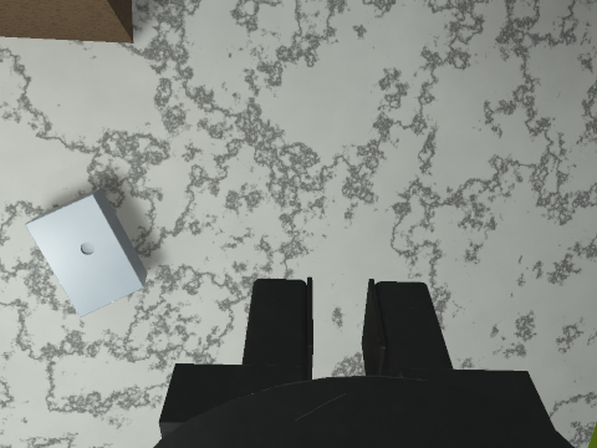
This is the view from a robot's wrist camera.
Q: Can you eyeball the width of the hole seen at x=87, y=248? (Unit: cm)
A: 0.9
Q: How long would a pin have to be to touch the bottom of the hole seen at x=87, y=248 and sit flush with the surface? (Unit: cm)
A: 0.4
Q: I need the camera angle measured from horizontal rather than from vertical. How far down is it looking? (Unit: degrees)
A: 73
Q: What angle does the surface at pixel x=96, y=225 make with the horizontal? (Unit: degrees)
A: 0
